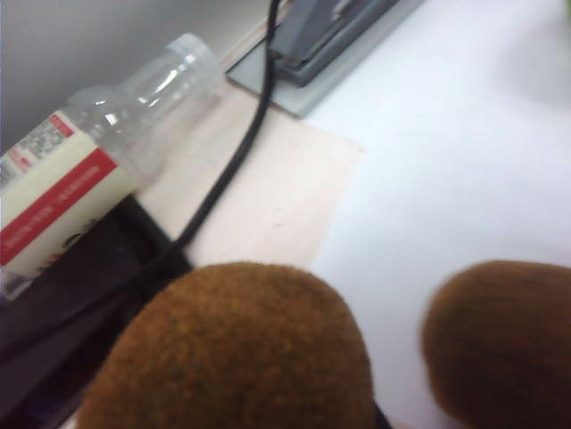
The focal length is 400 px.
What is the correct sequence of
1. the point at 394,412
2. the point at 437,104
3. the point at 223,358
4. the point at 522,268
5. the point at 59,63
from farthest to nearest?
the point at 59,63, the point at 437,104, the point at 394,412, the point at 522,268, the point at 223,358

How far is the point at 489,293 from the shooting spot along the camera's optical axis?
12.0 cm

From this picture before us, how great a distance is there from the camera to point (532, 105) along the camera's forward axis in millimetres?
206

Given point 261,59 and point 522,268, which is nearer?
point 522,268

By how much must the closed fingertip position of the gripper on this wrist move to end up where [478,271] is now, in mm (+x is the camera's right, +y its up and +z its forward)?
(68, 20, 33)

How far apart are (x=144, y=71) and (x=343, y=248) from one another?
0.572 feet

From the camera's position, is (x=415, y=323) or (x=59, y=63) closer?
(x=415, y=323)

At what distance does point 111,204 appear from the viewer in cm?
25.6

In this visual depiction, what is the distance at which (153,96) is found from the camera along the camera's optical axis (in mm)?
262

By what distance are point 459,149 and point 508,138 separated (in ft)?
0.074

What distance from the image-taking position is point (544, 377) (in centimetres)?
10.5

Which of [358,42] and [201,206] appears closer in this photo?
[201,206]

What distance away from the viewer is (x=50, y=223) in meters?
0.230

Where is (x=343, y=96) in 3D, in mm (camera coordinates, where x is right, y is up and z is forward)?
(32, 76, 258)

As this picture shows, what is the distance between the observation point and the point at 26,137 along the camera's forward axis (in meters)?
0.238

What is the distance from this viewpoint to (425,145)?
216 millimetres

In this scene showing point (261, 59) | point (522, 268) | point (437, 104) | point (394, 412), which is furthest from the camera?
point (261, 59)

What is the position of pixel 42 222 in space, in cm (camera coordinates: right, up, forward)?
(-14.0, -0.4, 22.7)

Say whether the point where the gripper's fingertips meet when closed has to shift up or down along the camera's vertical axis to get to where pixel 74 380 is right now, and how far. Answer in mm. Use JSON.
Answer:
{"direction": "down", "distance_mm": 46}

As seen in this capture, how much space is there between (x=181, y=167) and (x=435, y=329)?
20.4 cm

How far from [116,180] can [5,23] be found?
0.104 metres

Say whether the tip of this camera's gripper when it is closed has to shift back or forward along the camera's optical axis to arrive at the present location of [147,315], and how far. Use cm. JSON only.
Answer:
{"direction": "back", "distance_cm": 2.1}

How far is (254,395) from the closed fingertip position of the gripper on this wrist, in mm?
35

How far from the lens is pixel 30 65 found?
24.4cm

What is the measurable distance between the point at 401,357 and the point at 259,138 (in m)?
0.162

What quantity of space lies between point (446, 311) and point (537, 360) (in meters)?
0.026

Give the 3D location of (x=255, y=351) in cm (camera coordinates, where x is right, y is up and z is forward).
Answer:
(-0.6, -2.2, 6.4)
